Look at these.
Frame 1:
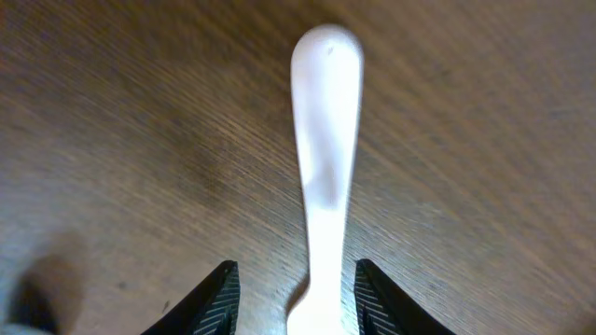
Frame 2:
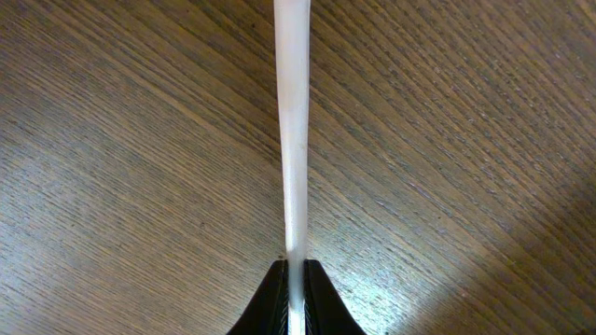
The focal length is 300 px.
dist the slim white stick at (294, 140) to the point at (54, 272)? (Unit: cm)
Roughly 12.4 cm in a straight line.
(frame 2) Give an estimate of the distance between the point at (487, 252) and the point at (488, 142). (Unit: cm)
That's roughly 5.1 cm.
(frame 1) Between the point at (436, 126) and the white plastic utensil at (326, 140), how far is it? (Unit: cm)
I get 4.1 cm.
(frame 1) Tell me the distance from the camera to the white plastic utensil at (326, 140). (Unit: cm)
Roughly 10.5 cm.
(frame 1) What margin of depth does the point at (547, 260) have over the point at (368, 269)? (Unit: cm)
The point at (547, 260) is 5.2 cm farther back.
